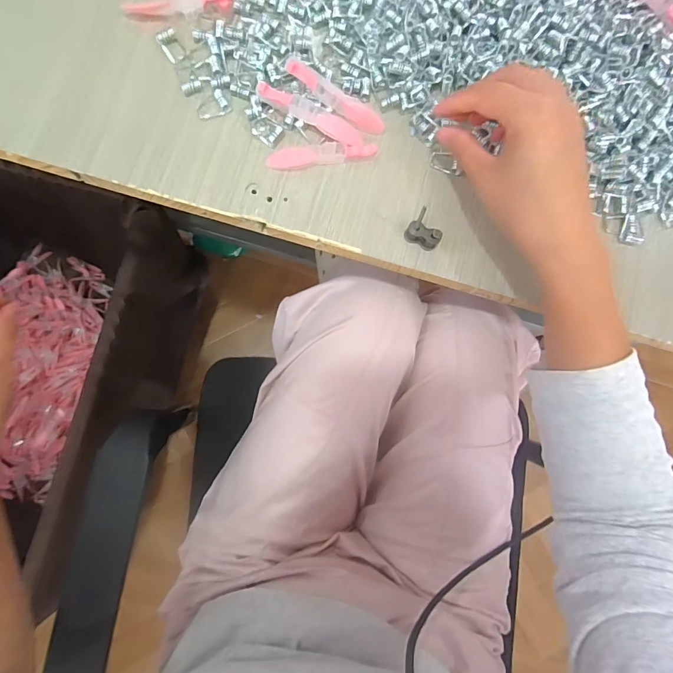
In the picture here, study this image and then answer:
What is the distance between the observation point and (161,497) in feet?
2.991

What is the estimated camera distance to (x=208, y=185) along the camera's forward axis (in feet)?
0.922

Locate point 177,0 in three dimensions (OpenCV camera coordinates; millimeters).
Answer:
(-114, -241, 291)

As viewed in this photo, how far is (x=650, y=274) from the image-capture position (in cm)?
30.5

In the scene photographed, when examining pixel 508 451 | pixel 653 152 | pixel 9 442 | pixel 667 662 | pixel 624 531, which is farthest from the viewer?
pixel 9 442

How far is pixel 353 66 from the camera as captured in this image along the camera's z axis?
0.297 m

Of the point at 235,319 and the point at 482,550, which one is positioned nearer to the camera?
the point at 482,550

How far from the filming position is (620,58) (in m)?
0.292

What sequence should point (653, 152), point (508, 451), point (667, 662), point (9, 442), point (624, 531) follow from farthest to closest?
point (9, 442) → point (508, 451) → point (653, 152) → point (624, 531) → point (667, 662)

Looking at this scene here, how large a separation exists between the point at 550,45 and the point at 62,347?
97.7cm

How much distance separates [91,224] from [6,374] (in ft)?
3.034

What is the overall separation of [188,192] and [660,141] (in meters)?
0.342

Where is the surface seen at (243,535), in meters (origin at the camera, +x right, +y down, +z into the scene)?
(-0.089, 0.191, 0.388)

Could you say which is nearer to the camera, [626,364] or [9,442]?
[626,364]

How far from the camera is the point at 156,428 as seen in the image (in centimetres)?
39.4

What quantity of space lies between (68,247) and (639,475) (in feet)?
3.962

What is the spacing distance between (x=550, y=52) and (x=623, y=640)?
367 millimetres

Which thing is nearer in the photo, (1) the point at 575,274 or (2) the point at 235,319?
(1) the point at 575,274

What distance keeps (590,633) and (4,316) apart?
43.4cm

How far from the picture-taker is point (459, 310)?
0.356 metres

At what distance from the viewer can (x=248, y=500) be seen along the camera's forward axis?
0.382 meters

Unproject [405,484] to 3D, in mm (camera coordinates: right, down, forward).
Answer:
(67, 144, 397)

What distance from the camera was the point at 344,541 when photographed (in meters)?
0.411
